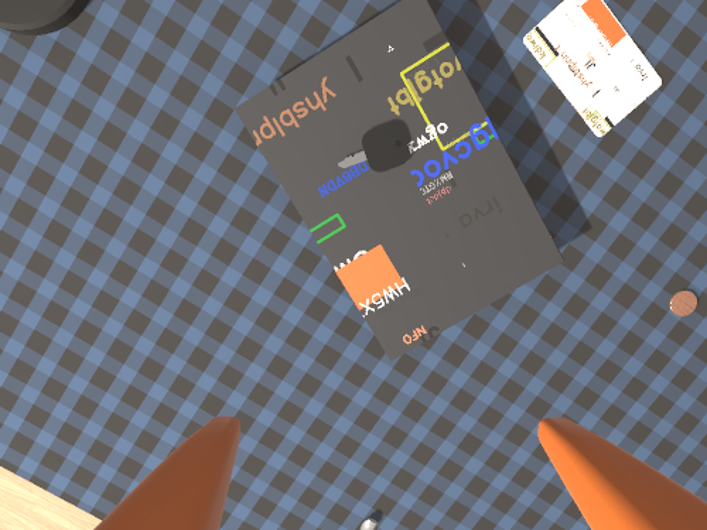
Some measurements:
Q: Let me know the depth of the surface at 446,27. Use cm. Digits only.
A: 38.7
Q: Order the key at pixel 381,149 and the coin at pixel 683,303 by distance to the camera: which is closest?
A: key
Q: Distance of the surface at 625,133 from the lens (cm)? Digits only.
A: 40.9
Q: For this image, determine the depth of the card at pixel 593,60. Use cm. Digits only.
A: 39.7
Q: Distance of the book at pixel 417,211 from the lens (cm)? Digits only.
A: 38.4
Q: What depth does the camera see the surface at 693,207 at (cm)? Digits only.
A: 42.3
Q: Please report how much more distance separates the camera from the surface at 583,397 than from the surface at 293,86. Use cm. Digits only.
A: 8.2
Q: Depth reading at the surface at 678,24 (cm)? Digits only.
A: 39.8
